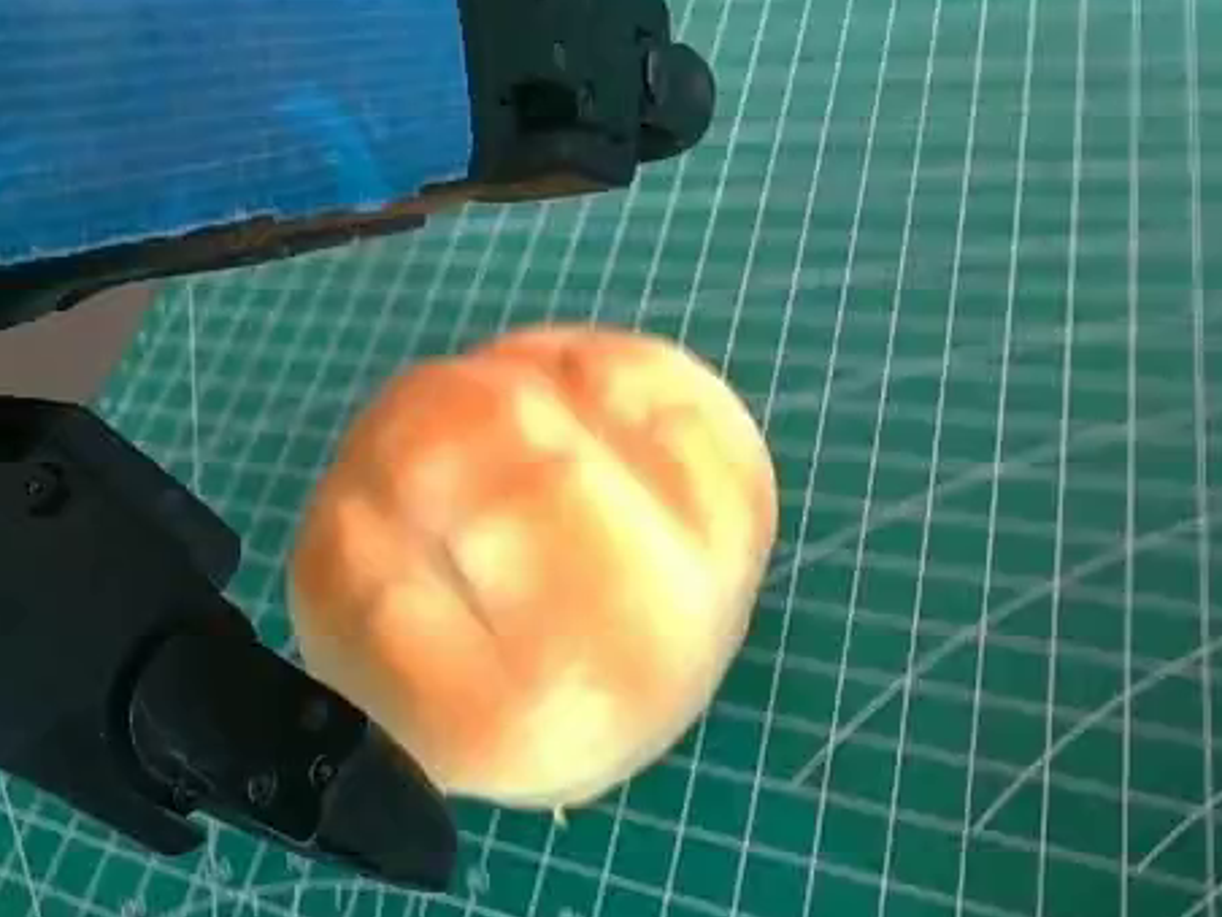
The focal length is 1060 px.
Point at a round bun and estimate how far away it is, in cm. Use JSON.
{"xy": [536, 563], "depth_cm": 14.1}
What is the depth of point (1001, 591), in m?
0.166
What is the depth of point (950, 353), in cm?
19.2
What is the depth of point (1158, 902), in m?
0.137
